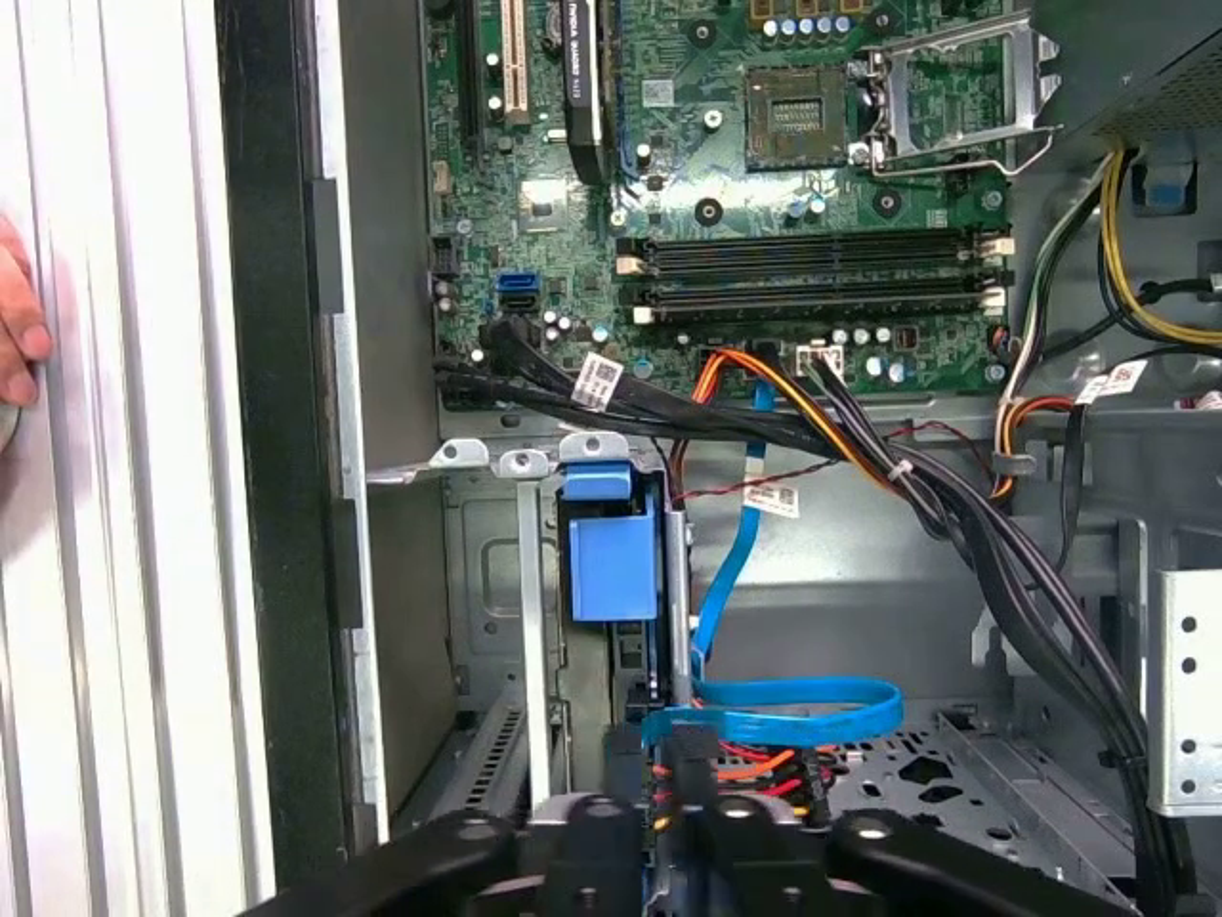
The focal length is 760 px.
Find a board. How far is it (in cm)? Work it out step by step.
Location: (510, 209)
Endpoints: (430, 197), (1005, 197)
Apparent size = 1005 - 430 = 575 px
Real size: about 24.3 cm
Distance from the camera = focal length * real size / apparent size = 760 * 24.3 / 575 = 32.1 cm
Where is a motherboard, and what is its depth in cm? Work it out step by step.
Location: (655, 190)
Endpoints: (430, 197), (1007, 197)
Apparent size = 1007 - 430 = 577 px
Real size: about 24.4 cm
Distance from the camera = focal length * real size / apparent size = 760 * 24.4 / 577 = 32.1 cm
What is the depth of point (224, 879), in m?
0.370
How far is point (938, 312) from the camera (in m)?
0.316
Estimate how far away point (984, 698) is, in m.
0.343
